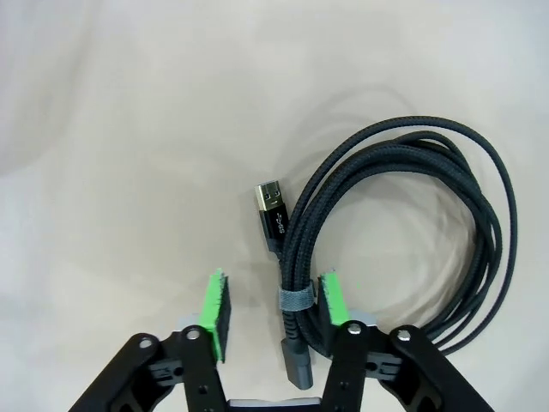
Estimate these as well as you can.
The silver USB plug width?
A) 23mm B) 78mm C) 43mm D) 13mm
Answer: D) 13mm
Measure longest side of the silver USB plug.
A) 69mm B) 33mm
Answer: B) 33mm
